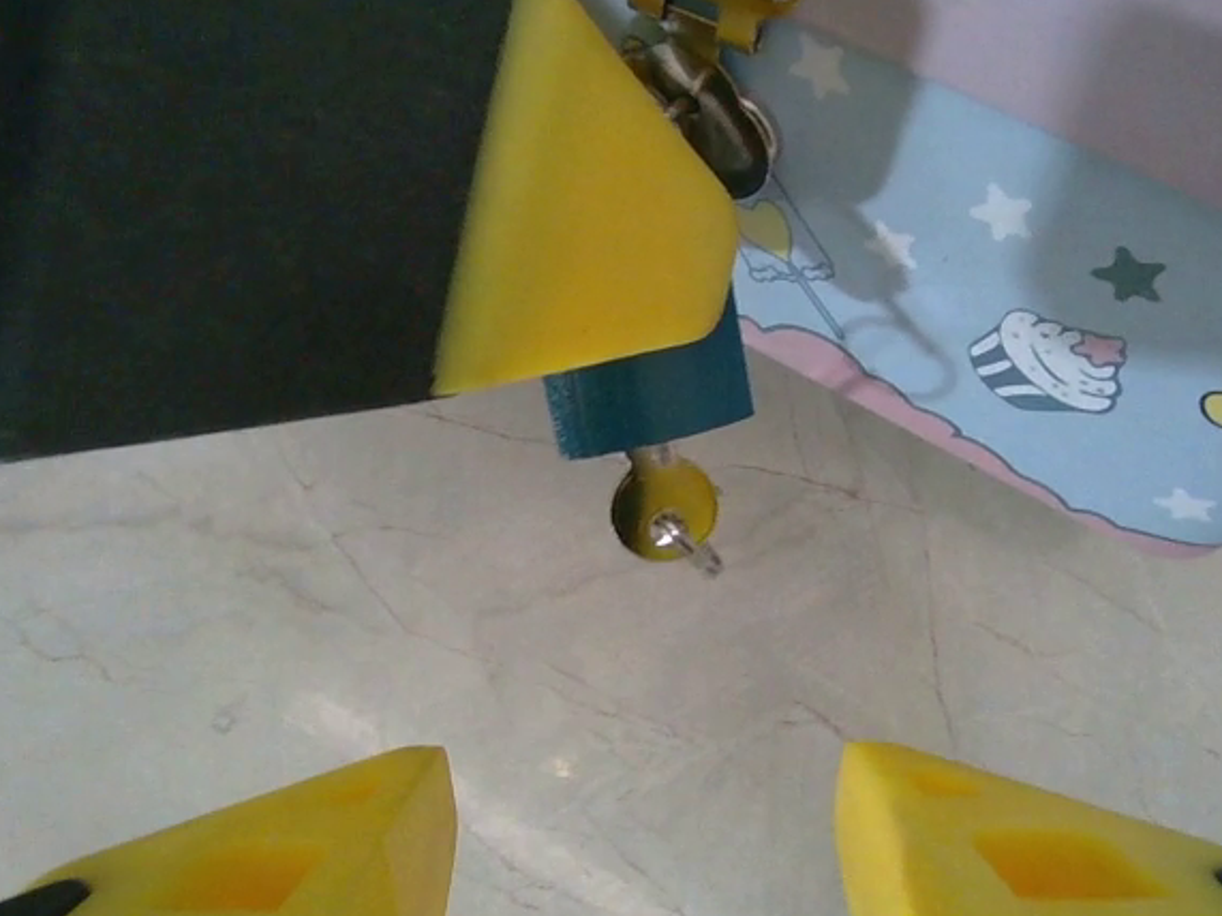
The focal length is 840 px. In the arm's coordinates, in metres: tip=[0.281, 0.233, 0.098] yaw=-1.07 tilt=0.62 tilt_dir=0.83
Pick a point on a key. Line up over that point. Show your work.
Key: at (662, 510)
Spot straight below the gripper: (731, 687)
Gap right in the picture ≈ 0.001 m
Gap up in the picture ≈ 0.031 m
Picture right, in the arm's axes = (cos(yaw), sin(yaw)) = (cos(-1.07), sin(-1.07)) = (0.480, -0.877)
Picture up, in the arm's axes = (-sin(yaw), cos(yaw)) = (0.877, 0.480)
Move = gap right · picture right + gap up · picture up = 0.001 · (0.480, -0.877) + 0.031 · (0.877, 0.480) = (0.028, 0.014) m
New position = tip + move = (0.281, 0.233) + (0.028, 0.014) = (0.309, 0.247) m
Length of the move = √(0.028² + 0.014²) = 0.031 m
Lined up before moving (within 0.02 m)? 0.031 ≥ 0.02, so no
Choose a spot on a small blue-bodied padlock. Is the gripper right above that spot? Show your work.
Small blue-bodied padlock: at (649, 401)
Spot straight below the gripper: (731, 687)
Gap right in the picture ≈ 0.002 m
Gap up in the picture ≈ 0.042 m
Picture right, in the arm's axes = (cos(yaw), sin(yaw)) = (cos(-1.07), sin(-1.07)) = (0.480, -0.877)
Picture up, in the arm's axes = (-sin(yaw), cos(yaw)) = (0.877, 0.480)
Move = gap right · picture right + gap up · picture up = 0.002 · (0.480, -0.877) + 0.042 · (0.877, 0.480) = (0.038, 0.018) m
New position = tip + move = (0.281, 0.233) + (0.038, 0.018) = (0.319, 0.251) m
Length of the move = √(0.038² + 0.018²) = 0.042 m
Lined up (within 0.02 m)? 0.042 ≥ 0.02, so no
